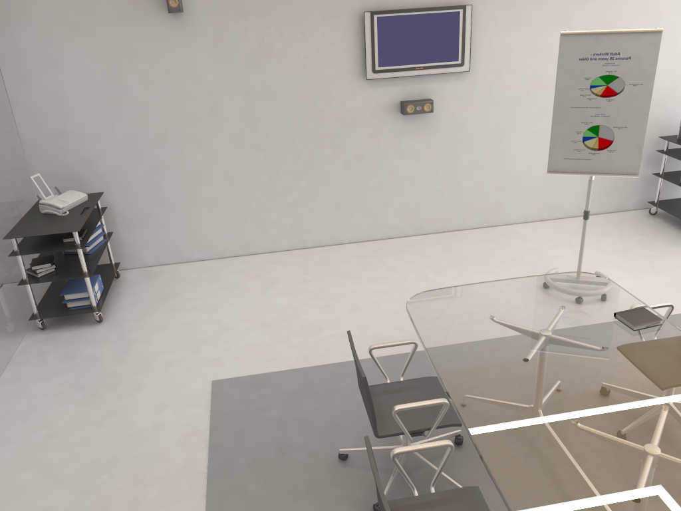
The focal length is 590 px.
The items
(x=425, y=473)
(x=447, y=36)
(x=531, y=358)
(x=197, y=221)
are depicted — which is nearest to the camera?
(x=531, y=358)

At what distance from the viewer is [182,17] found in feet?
16.7

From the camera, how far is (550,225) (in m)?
6.37

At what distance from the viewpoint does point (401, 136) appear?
19.1ft

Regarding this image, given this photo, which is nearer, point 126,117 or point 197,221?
point 126,117

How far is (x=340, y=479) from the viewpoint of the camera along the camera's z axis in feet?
10.7

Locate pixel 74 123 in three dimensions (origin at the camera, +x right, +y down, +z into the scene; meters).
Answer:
(-2.38, -1.18, 5.28)

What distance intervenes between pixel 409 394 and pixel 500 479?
3.24 ft

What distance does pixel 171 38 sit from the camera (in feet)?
16.8

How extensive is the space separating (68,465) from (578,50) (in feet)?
14.3

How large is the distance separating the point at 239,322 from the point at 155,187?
1.70 meters

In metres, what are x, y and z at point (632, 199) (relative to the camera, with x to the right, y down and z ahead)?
(3.25, -0.63, 6.57)

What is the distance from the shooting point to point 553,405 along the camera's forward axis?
2.64 metres

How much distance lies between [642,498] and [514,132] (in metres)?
4.47

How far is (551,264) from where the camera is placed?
5516 mm

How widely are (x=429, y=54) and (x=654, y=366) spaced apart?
364cm

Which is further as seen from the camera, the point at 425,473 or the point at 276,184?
the point at 276,184

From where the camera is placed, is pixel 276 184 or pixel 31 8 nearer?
pixel 31 8

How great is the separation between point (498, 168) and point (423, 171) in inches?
32.0

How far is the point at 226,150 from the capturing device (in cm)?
561

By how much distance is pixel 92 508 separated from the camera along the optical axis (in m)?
3.18

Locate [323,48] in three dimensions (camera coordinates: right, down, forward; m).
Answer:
(-0.15, -1.89, 5.37)

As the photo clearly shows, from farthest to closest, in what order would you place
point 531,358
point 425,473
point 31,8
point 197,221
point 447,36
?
point 197,221 > point 447,36 > point 31,8 > point 425,473 > point 531,358
